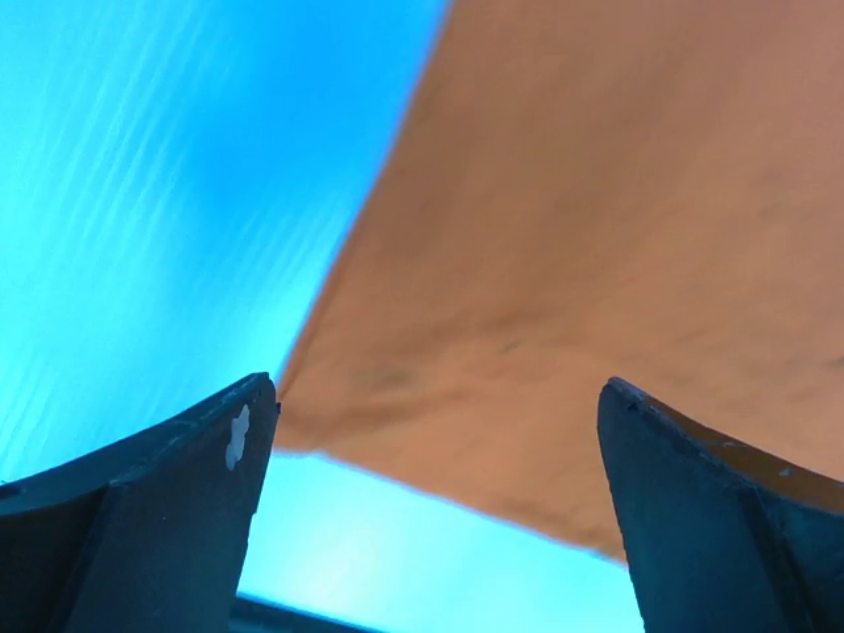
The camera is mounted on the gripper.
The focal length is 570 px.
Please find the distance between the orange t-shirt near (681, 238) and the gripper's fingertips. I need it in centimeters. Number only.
13.4
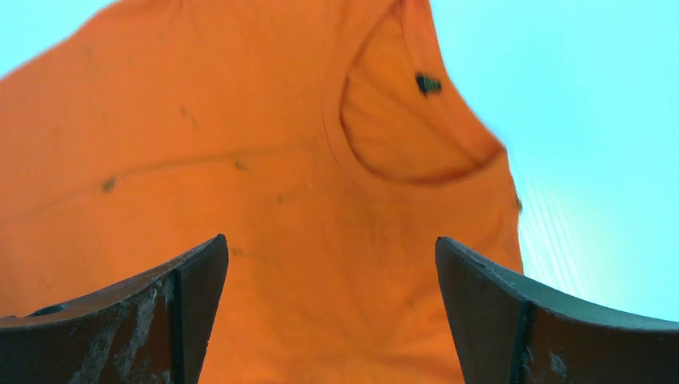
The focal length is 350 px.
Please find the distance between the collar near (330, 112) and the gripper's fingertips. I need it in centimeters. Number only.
16.7
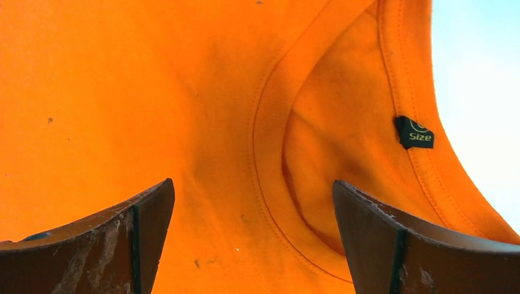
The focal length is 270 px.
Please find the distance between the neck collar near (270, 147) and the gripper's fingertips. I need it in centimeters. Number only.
2.4
